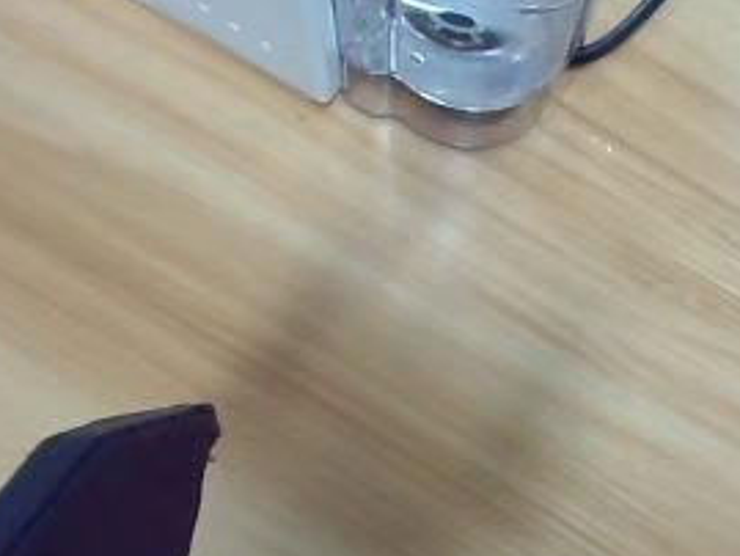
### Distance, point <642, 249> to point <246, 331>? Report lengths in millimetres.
around 147 mm

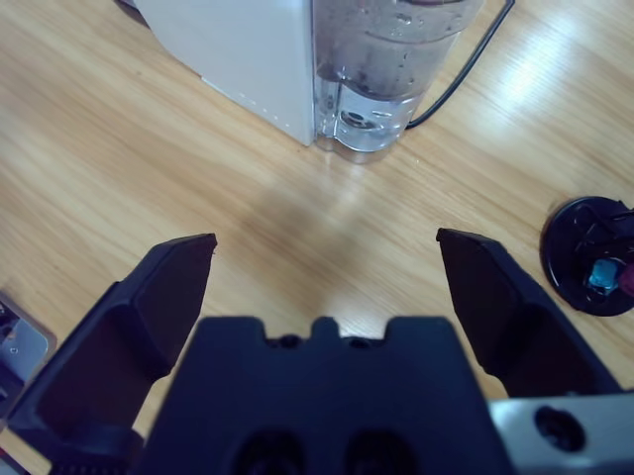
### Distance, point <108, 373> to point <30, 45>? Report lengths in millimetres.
around 416 mm

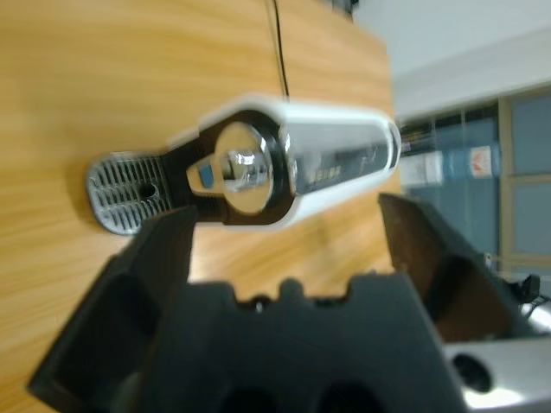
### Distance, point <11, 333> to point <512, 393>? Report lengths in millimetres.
around 329 mm

